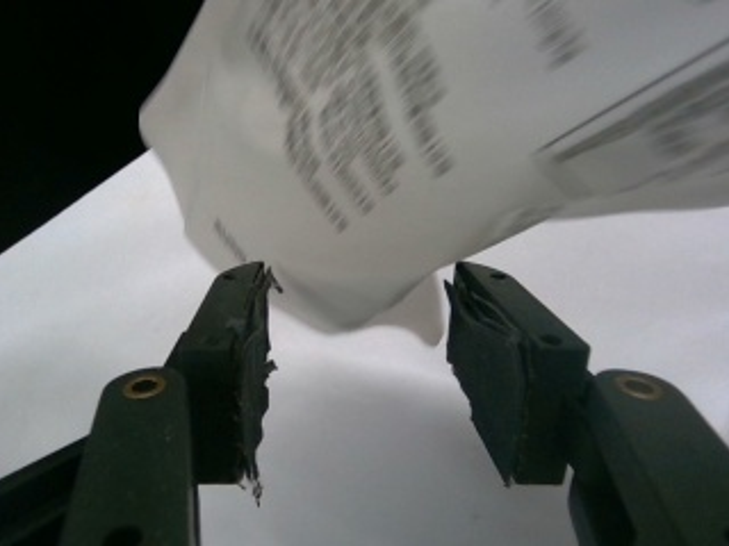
Estimate the camera's range to the spot at pixel (51, 321). A rough figure will do. -> 0.27 metres
how far apart the spot at pixel (62, 119) and the spot at pixel (547, 519)
A rough figure will do. -> 1.14 metres
Find out if the spot at pixel (69, 160) is farther than 0.5 metres from the camera -> Yes
In this image, is the spot at pixel (12, 513) over 0.022 metres away from the camera? -> Yes
